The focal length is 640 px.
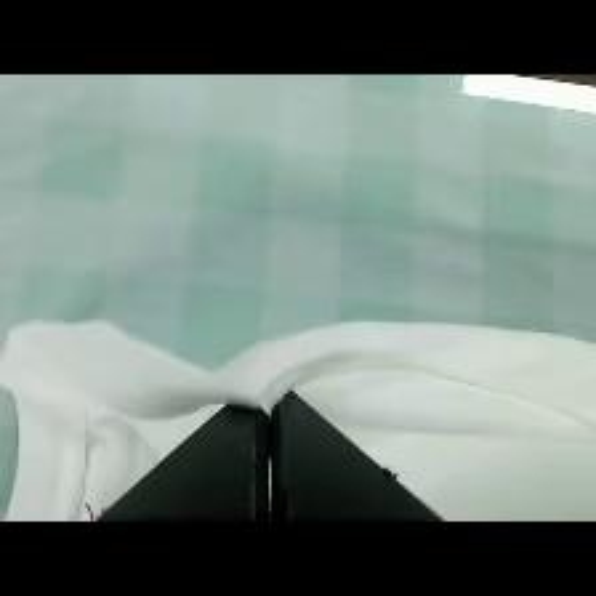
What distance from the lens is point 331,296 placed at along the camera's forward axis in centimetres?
33.7

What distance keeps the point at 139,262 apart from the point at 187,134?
0.244ft

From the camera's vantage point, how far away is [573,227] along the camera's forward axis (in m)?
0.355

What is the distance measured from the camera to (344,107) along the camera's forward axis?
355mm

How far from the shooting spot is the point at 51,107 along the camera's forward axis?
1.106 ft

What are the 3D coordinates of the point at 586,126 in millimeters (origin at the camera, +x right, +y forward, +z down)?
(178, 368, -105)

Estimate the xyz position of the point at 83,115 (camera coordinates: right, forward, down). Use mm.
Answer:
(-103, 338, -102)

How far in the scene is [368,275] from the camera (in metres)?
0.341

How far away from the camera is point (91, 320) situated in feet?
1.054

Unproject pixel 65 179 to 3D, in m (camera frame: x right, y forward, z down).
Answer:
(-0.110, 0.331, -0.067)

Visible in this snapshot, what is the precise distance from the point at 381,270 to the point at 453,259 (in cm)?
4.1

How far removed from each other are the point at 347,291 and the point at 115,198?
0.130m

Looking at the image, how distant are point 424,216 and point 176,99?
0.488 ft

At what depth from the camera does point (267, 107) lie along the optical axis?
13.79 inches

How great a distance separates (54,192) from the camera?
0.330 meters

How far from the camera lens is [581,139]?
1.193 ft

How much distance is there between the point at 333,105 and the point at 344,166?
0.118ft

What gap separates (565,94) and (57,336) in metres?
0.313
